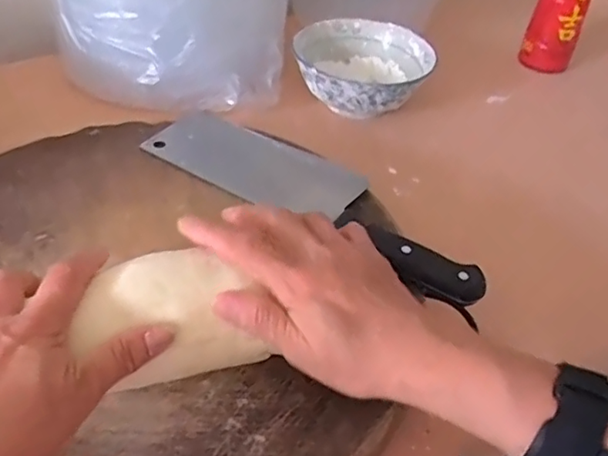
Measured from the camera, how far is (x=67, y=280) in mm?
294

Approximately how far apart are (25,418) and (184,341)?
0.286ft

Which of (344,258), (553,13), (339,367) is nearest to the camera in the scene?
(339,367)

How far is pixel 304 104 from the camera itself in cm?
62.2

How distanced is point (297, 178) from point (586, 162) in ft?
1.92

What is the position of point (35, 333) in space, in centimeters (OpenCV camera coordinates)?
(-12.1, 4.7, 26.4)

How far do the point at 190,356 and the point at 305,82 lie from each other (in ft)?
1.25

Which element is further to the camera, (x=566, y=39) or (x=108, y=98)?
(x=566, y=39)

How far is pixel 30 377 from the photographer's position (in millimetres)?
244

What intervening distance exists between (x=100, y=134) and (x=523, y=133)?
60.0cm

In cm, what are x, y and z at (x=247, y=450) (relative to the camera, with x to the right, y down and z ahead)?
(-2.9, 11.4, 30.0)

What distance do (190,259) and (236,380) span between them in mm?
74

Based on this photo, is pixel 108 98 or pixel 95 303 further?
pixel 108 98

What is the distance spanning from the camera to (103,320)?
293 mm

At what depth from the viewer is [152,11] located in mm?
527

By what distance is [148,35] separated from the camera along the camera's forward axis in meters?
0.54

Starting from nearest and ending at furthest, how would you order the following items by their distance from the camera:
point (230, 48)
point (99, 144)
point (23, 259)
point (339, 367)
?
point (339, 367), point (23, 259), point (99, 144), point (230, 48)

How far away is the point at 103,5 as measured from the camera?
536 millimetres

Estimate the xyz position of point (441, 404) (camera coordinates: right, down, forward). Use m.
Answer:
(0.069, 0.089, 0.294)

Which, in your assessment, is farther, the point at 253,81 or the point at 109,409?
the point at 253,81

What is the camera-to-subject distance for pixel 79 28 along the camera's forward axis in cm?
56.3

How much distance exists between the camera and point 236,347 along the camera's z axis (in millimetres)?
312

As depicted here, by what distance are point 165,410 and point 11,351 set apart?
0.306ft
